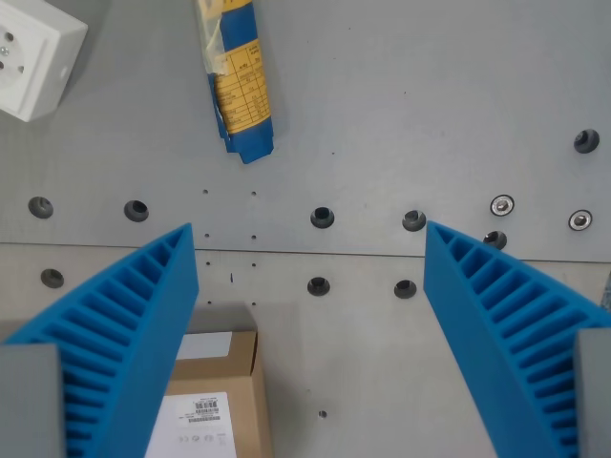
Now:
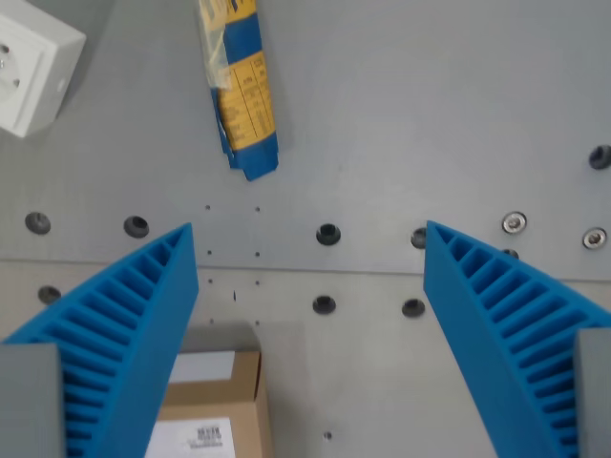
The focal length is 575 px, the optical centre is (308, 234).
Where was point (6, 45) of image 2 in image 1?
[11, 33]
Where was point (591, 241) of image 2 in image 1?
[577, 223]
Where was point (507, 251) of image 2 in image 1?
[496, 234]
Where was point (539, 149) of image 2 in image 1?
[525, 134]
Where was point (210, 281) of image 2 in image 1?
[208, 263]
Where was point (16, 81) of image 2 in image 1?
[21, 67]
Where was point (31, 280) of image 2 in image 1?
[34, 262]
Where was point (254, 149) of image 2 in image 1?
[250, 133]
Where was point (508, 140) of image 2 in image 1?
[495, 125]
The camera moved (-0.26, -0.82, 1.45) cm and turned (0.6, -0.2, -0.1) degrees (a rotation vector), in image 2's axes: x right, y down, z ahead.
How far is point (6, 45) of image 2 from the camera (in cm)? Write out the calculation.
Match in image 1: (11, 33)
Lens distortion: small
Without the rotation = (11, 33) rotated by (-0.6, 0.2, 0.1) degrees = (15, 40)
Parallax in x = 15 - 6 = 9 px, too small to triangulate
Estimated depth ~ 32.6 cm
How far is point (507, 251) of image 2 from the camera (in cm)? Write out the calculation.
Match in image 1: (496, 234)
Lens distortion: small
Without the rotation = (496, 234) rotated by (-0.6, 0.2, 0.1) degrees = (498, 240)
Parallax in y = 240 - 251 = -11 px
Pixels from centre = 240 - 234 = 6 px
Depth = (focal length * move down - pixels from centre * move ahead) / parallax = (575 * (-0.82) - 6 * 1.45) / (-11) = (-471.5 - 8.7) / (-11) = -480.2 / (-11) = 43.7 cm
